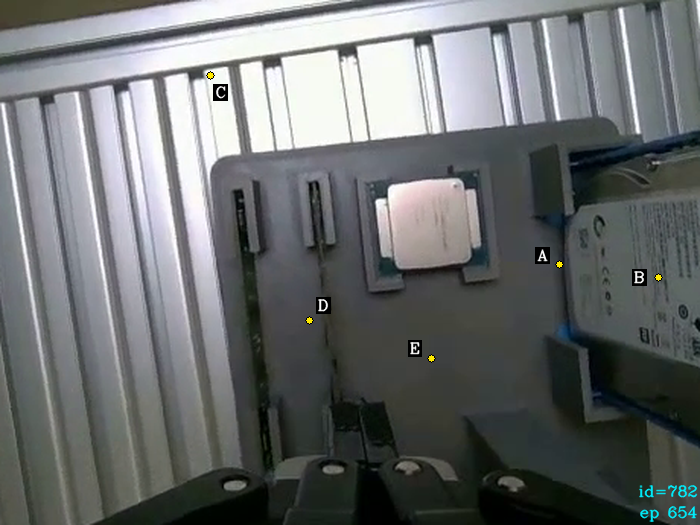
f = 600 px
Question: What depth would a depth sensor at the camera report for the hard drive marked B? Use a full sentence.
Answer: The distance between the camera and the hard drive marked B comes out to 22.6 centimeters.

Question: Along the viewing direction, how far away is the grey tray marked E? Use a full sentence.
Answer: The grey tray marked E is at a depth of 30.8 centimeters.

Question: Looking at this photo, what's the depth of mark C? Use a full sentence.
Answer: The range from the camera to mark C is 30.4 centimeters.

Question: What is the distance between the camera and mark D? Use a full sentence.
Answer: Mark D appears at a camera distance of 30.4 centimeters.

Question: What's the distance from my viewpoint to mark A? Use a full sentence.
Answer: From the lens, mark A is about 31.0 centimeters away.

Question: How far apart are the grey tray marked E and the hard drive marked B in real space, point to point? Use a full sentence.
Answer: The vector from the grey tray marked E to the hard drive marked B has a length of 11.7 centimeters.

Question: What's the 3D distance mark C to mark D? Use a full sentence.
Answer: Measured in 3D, the distance from mark C to mark D is 13.7 centimeters.

